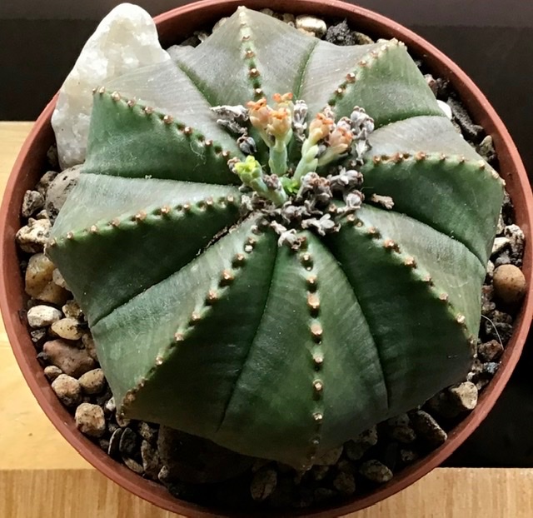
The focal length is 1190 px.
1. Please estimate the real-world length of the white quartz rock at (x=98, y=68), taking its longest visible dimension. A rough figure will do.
4 cm
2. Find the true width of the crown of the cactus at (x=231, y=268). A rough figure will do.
7 cm
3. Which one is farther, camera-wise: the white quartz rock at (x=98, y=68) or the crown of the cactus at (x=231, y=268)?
The white quartz rock
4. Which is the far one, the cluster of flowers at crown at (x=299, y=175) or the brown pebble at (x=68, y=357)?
The brown pebble
